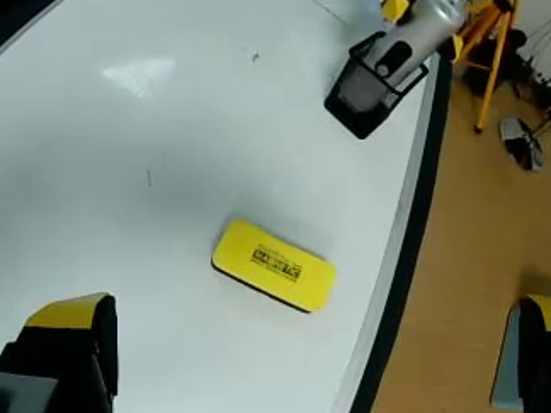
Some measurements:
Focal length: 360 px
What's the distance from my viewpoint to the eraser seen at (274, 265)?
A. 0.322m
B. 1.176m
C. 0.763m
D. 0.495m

A

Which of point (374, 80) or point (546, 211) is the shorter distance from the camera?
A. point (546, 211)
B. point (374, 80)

B

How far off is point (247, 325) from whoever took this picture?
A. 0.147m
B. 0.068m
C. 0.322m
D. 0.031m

C

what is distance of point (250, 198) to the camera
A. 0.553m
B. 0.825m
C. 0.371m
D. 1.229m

C

